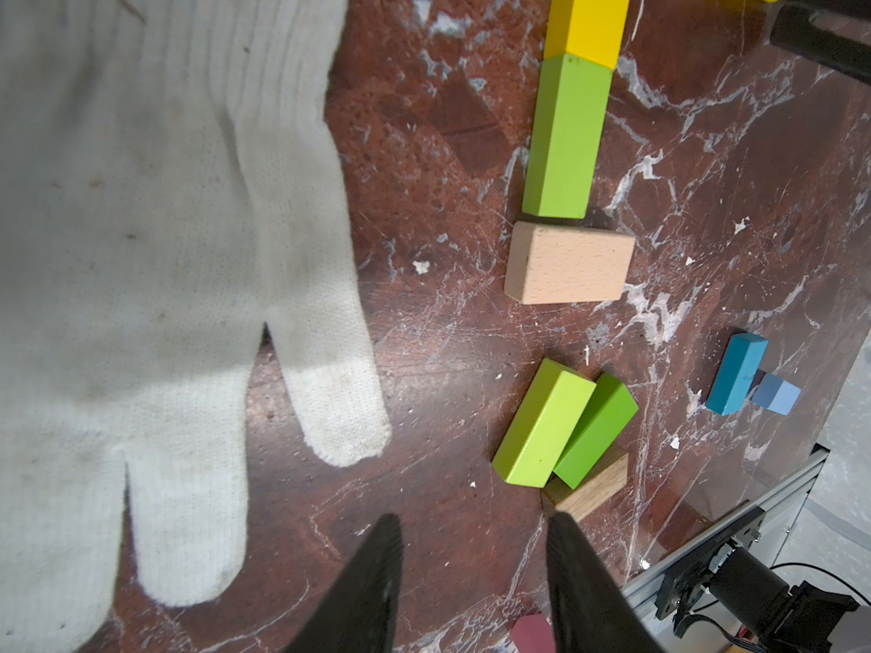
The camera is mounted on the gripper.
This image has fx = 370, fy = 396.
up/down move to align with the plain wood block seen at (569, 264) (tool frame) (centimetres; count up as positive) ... 4
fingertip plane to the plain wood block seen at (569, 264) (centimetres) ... 8
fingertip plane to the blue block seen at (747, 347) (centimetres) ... 17
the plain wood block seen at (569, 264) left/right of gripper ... right
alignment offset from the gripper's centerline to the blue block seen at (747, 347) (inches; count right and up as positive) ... (8, -2)
